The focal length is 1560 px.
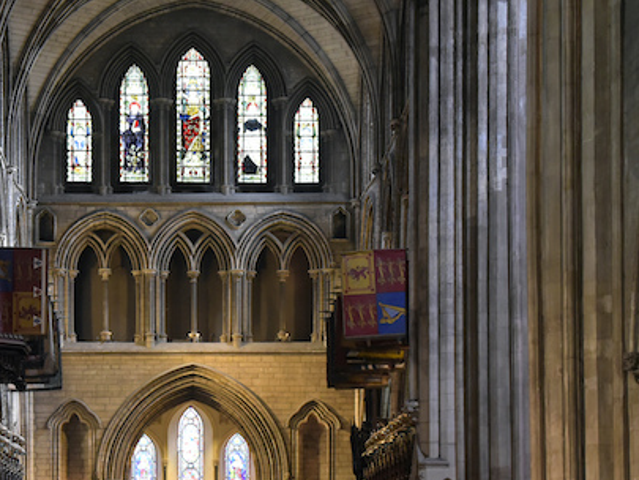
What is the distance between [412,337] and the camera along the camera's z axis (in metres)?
24.5

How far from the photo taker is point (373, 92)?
32874 mm

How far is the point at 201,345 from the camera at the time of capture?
36450 mm

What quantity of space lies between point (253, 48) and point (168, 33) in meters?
2.08

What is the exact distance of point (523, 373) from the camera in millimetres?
21945

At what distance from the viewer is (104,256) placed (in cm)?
3644

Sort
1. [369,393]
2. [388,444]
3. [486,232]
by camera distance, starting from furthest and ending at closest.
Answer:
[369,393] > [388,444] > [486,232]

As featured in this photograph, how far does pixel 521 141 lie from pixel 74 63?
1709cm

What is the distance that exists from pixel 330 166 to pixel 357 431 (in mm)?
7675

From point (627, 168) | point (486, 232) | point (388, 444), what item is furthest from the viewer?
point (388, 444)

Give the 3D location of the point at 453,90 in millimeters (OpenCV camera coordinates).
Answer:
(2008, -2241, 23743)

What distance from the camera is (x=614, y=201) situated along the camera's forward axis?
13.1 m

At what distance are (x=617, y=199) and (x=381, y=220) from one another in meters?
19.4

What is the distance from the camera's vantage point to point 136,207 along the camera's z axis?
36.6m

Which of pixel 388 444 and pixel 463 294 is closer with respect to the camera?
pixel 463 294

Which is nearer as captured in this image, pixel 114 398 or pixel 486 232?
pixel 486 232

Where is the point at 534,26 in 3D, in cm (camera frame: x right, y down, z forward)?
(199, -199, 1474)

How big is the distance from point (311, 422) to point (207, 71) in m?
8.77

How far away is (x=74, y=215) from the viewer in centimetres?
3658

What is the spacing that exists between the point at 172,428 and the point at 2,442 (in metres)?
8.94

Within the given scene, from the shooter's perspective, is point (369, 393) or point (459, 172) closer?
point (459, 172)

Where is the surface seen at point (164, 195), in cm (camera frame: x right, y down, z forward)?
(-364, -106, 3670)

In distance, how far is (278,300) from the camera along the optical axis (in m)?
37.2
